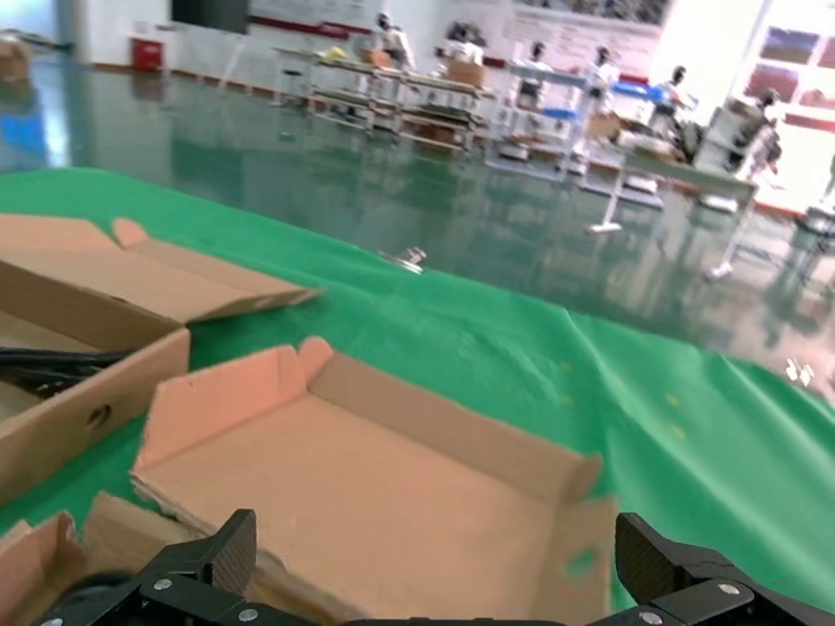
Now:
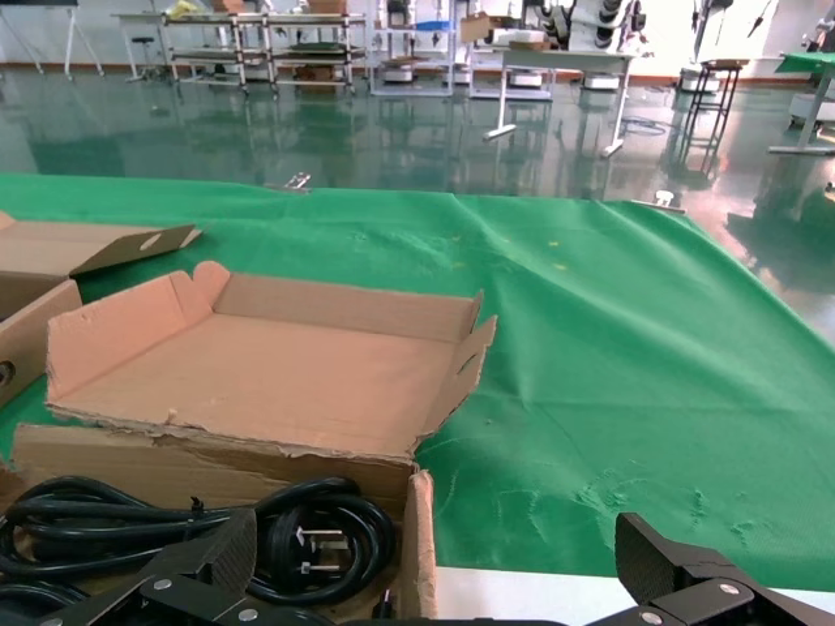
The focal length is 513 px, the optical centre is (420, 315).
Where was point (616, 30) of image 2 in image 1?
[749, 158]
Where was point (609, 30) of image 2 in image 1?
[741, 156]
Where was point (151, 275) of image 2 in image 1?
[258, 336]
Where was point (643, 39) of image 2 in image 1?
[775, 171]
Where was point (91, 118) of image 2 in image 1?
[229, 130]
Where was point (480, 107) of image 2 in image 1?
[587, 199]
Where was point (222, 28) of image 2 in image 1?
[364, 76]
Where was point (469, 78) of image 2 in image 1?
[583, 169]
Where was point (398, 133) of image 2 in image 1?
[500, 206]
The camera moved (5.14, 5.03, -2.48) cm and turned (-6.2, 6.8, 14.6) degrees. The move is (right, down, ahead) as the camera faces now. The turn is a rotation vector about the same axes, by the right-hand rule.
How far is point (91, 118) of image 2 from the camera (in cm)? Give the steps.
In image 1: (229, 130)
Lens distortion: small
With the camera's turn undone = (229, 130) rotated by (6.2, -6.8, -14.6) degrees = (93, 121)
Shift in y = 121 - 118 = 3 px, too small to triangulate
Depth ≈ 415.6 cm
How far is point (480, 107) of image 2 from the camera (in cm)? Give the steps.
In image 1: (587, 199)
Lens distortion: small
With the camera's turn undone = (587, 199) rotated by (6.2, -6.8, -14.6) degrees = (486, 112)
Shift in x = 486 - 480 = 6 px, too small to triangulate
Depth ≈ 415.7 cm
